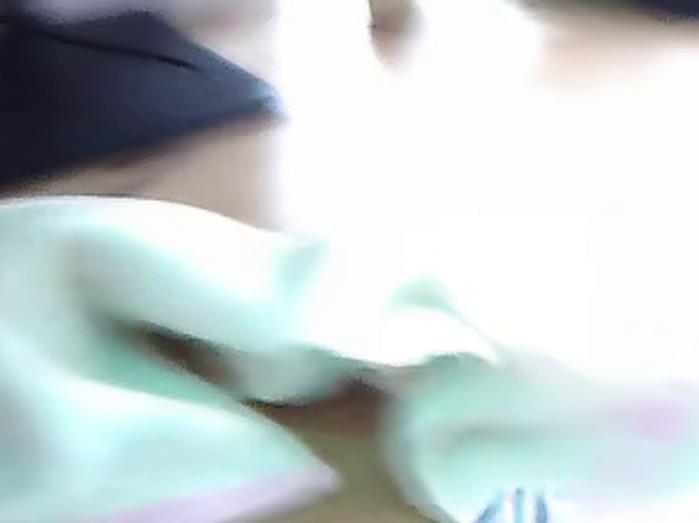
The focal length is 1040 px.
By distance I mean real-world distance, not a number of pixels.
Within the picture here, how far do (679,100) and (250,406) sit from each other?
1.169ft

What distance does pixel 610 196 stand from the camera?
48.8 cm

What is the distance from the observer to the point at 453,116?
562 mm

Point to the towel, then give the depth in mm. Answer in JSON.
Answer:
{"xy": [14, 402], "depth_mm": 358}

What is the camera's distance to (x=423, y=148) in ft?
1.729

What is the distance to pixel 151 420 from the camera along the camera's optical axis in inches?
13.80

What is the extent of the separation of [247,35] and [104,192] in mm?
206

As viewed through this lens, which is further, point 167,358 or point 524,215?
point 524,215

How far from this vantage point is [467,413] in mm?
344

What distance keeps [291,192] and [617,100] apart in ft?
0.713

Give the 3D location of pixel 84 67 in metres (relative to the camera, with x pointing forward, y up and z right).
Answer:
(0.574, 0.101, -0.136)

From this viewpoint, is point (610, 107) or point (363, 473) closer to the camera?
point (363, 473)

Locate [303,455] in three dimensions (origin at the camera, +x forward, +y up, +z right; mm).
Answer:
(336, -62, -15)

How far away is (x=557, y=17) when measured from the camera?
0.708 metres

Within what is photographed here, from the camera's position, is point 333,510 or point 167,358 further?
point 167,358

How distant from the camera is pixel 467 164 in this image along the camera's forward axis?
20.21 inches

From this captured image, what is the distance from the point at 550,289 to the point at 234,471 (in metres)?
0.156

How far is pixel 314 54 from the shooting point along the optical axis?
0.630 metres
